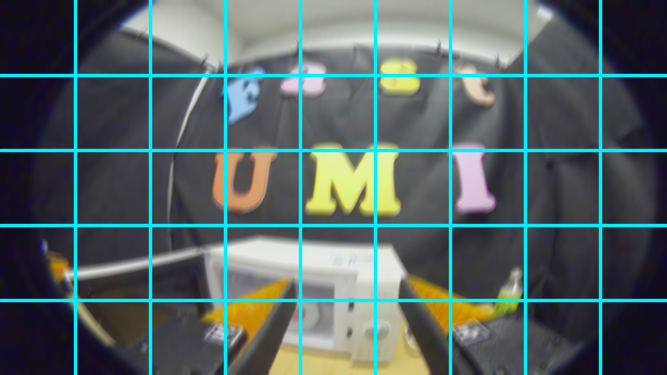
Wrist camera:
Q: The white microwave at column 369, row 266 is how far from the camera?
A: 33.0 centimeters.
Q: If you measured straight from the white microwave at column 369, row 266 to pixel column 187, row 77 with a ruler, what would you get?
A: 132.1 centimeters.
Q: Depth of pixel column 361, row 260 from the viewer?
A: 37.7 centimeters.
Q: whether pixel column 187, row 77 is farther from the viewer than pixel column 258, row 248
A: Yep.
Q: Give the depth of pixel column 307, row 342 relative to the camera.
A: 30.6 centimeters.
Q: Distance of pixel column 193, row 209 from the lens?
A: 72.4 centimeters.
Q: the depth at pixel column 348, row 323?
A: 28.0 centimeters.
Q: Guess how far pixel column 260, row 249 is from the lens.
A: 45.6 centimeters.
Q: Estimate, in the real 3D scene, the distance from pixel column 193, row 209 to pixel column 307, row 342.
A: 72.2 centimeters.
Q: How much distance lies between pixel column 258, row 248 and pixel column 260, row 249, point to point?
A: 1.3 centimeters.
